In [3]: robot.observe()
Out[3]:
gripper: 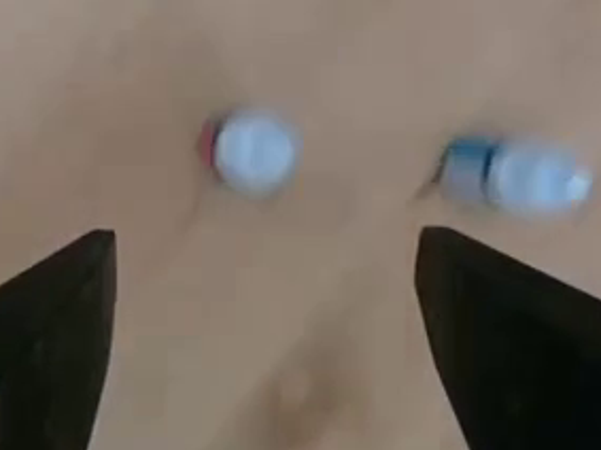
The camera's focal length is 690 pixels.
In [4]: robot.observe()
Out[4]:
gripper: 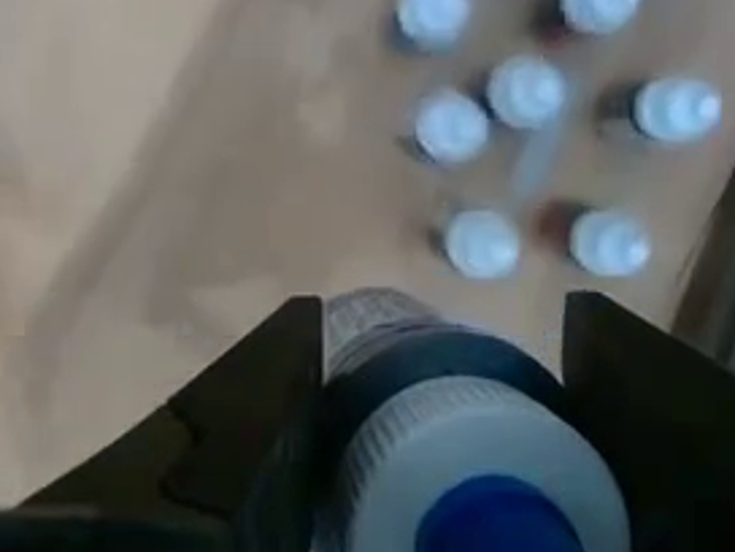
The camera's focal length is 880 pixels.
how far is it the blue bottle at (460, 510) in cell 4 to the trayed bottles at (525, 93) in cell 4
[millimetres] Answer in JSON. {"answer_mm": 201}
